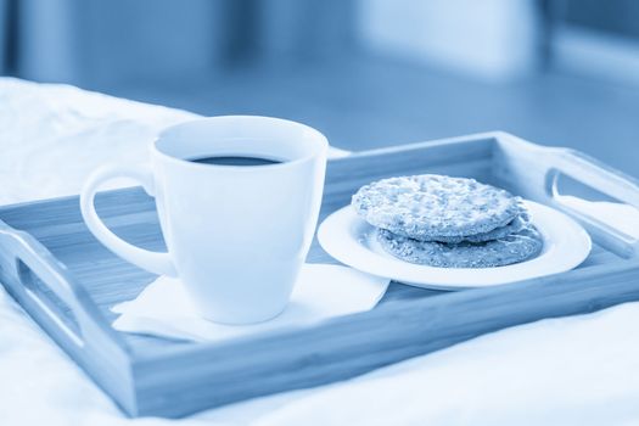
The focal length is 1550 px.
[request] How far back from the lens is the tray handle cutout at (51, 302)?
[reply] Roughly 0.823 m.
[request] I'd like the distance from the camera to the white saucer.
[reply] Roughly 0.834 m.
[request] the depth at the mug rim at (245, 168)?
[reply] Roughly 0.743 m.
